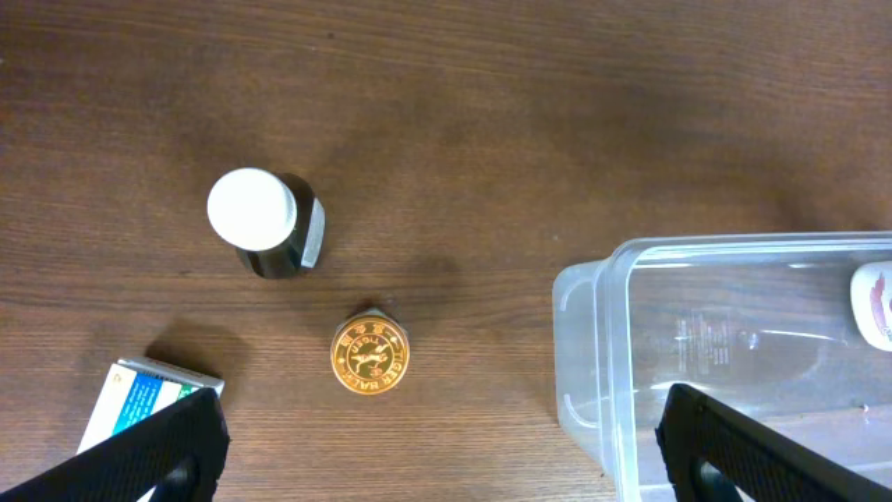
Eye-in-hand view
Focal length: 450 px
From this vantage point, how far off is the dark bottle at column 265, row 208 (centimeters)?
It's 16.8 cm away.
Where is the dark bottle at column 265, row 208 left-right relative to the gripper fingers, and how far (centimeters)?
6.7 cm left.
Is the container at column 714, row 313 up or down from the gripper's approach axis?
Shift down.
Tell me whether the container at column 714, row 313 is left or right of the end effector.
The container at column 714, row 313? right.
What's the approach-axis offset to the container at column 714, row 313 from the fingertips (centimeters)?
About 19.8 cm along the axis.
